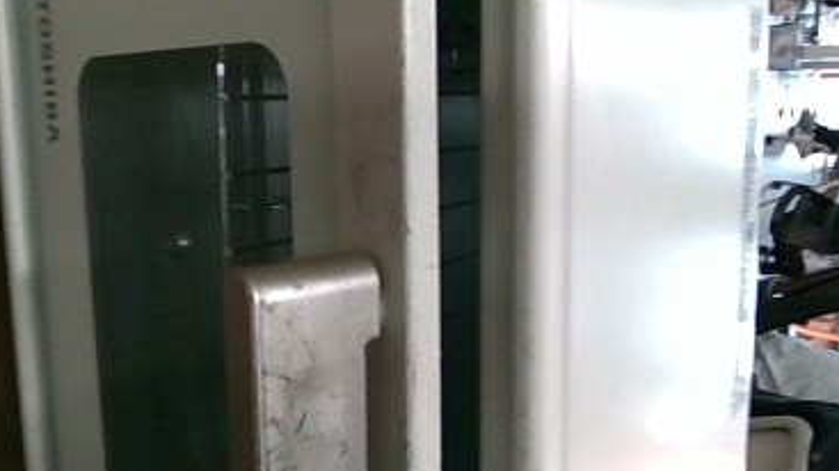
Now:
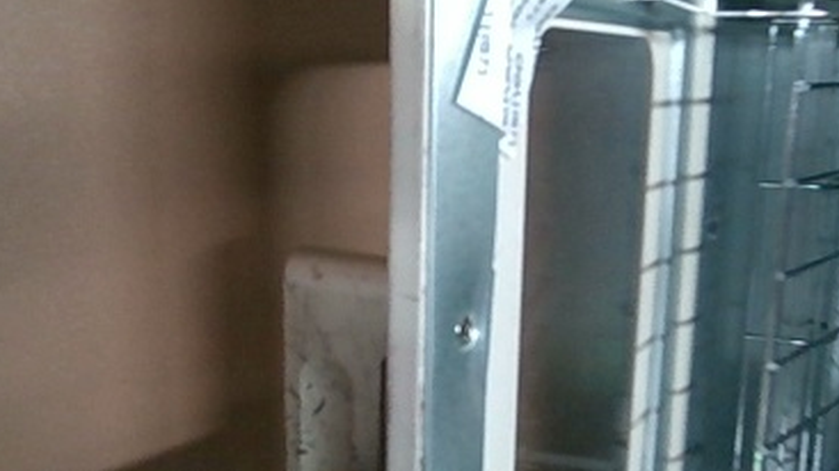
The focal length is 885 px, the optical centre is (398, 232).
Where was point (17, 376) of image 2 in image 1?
out of view
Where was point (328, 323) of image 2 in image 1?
moved
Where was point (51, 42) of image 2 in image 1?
out of view
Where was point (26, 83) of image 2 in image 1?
out of view
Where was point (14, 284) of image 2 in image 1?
out of view
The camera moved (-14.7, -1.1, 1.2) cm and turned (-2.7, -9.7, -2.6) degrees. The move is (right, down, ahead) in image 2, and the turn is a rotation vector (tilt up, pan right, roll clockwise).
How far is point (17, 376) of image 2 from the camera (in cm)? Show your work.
In image 1: out of view, so can't triangulate
Estimated depth ≈ 16.6 cm
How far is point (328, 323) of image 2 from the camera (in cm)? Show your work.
In image 1: it moved, so can't triangulate
Estimated depth ≈ 15.7 cm
